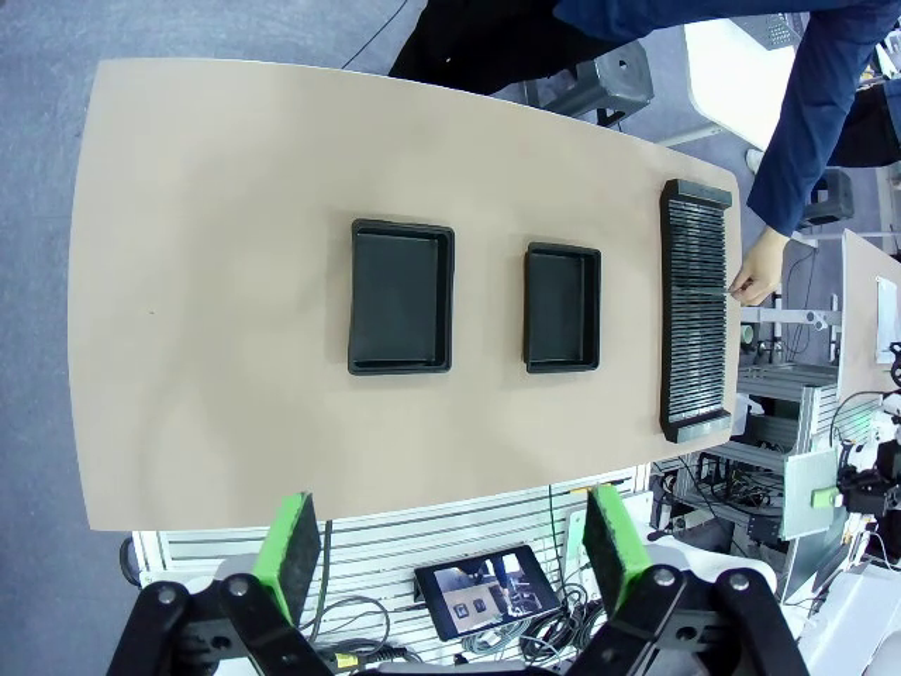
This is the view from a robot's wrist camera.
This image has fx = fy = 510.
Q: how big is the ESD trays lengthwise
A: Around 190mm.
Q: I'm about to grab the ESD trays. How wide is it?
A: Around 129mm.
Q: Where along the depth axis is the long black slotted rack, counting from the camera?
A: Around 892mm.
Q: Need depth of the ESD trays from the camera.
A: Around 661mm.
